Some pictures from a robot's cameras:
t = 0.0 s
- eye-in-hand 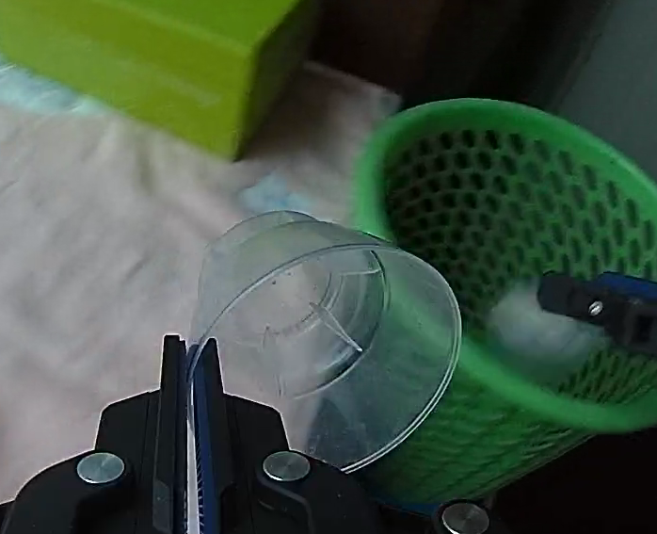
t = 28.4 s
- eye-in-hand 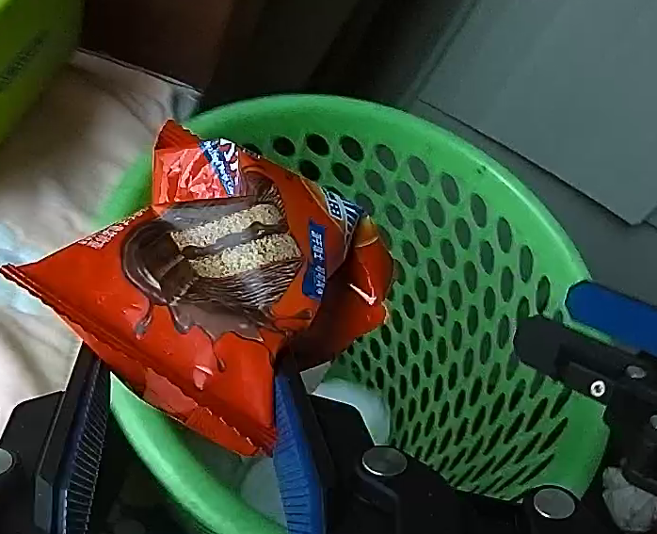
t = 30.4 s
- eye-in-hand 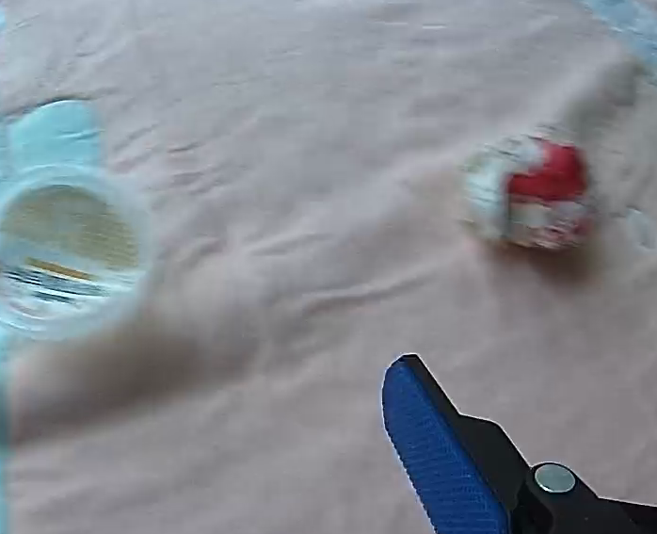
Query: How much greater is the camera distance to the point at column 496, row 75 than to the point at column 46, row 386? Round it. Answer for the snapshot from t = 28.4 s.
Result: 36 cm
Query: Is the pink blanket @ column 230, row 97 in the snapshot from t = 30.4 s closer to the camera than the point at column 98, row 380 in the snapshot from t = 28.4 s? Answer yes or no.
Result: no
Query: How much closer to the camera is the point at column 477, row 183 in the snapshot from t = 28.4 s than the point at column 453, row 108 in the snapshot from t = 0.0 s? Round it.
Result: 6 cm
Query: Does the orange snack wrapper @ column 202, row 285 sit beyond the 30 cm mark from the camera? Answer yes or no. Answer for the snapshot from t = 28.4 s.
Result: no
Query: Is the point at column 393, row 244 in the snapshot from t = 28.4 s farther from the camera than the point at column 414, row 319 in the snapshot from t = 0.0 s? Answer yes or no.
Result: yes
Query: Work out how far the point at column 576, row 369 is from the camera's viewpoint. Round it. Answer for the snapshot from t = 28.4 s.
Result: 19 cm
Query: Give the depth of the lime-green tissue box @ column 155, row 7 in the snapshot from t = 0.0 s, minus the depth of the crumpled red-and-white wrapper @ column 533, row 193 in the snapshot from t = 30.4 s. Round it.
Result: 6 cm
